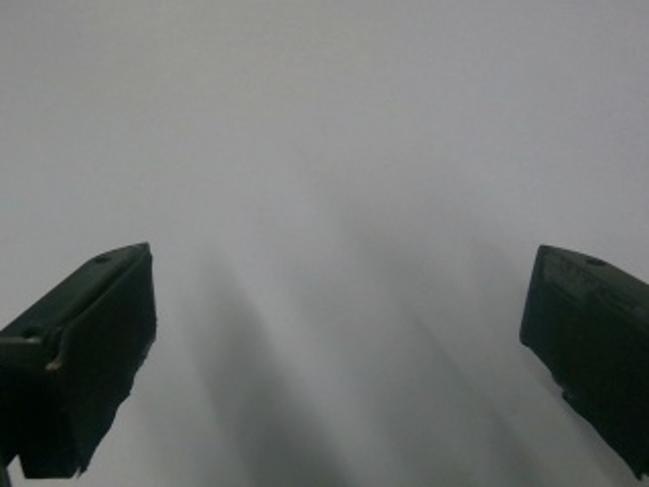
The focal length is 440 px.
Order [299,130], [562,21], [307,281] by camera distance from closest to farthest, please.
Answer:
[307,281] < [299,130] < [562,21]

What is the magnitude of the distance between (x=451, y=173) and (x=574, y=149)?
0.044m

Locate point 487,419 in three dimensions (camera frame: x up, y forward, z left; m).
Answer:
(-0.045, 0.116, -0.042)

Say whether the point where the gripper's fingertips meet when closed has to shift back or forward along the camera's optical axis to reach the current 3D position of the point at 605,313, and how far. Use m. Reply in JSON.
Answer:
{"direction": "back", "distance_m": 0.038}

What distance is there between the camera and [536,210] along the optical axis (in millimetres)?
148

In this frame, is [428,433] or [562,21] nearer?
[428,433]

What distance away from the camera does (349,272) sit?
14.0 centimetres

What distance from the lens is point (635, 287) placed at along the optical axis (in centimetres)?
7.6

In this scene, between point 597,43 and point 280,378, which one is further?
point 597,43

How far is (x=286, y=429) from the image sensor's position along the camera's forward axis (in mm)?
117

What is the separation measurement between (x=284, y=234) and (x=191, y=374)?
54 mm

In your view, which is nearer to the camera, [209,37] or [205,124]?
[205,124]

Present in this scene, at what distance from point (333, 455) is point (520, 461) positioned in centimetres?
4.6

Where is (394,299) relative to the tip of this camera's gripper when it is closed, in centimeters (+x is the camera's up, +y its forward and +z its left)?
(-1.0, 2.2, -2.0)

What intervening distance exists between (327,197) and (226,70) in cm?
8.7

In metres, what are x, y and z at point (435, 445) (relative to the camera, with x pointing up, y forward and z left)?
(-0.051, 0.114, -0.028)

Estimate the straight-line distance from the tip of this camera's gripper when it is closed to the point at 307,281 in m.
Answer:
0.028

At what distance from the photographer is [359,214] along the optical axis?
15.1 centimetres

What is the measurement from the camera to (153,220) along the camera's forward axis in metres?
0.155

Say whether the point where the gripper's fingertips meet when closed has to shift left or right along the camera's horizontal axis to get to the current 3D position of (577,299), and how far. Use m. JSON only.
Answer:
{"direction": "right", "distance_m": 0.044}

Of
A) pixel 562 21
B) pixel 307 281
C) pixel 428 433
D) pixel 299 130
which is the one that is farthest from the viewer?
pixel 562 21

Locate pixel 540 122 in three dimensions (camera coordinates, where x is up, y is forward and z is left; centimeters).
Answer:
(4.4, 16.7, -7.9)

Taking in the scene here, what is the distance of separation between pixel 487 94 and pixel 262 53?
9.9 centimetres

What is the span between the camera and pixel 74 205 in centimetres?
16.1

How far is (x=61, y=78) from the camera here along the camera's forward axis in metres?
0.203

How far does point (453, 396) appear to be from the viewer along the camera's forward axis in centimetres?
12.0
